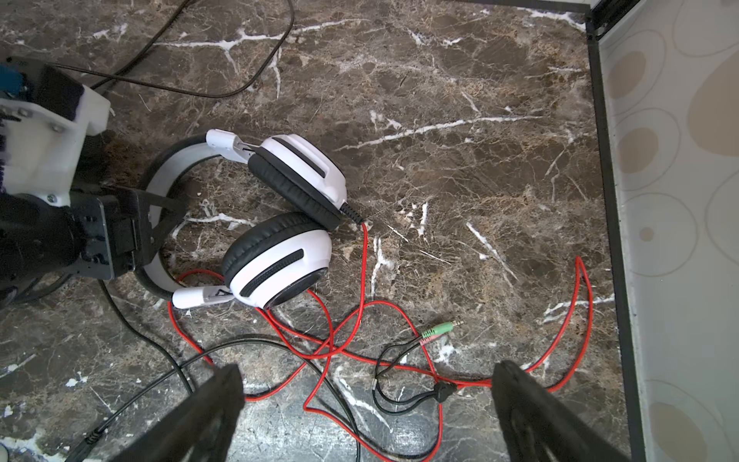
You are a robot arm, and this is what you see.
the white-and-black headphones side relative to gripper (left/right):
Left.
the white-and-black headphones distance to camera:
8 inches.
